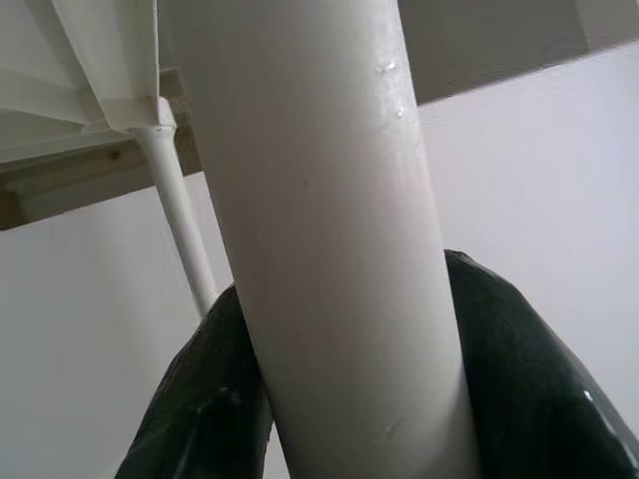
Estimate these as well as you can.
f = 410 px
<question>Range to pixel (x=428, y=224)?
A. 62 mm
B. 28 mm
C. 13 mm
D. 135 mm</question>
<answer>A</answer>
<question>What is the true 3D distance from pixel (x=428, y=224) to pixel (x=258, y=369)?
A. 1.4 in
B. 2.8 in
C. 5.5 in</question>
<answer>A</answer>
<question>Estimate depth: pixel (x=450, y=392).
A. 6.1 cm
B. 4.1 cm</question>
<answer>A</answer>
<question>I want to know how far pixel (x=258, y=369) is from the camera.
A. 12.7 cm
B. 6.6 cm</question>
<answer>B</answer>
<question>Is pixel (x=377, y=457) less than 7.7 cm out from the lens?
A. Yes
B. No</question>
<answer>A</answer>
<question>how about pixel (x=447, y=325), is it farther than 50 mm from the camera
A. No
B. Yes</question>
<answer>B</answer>
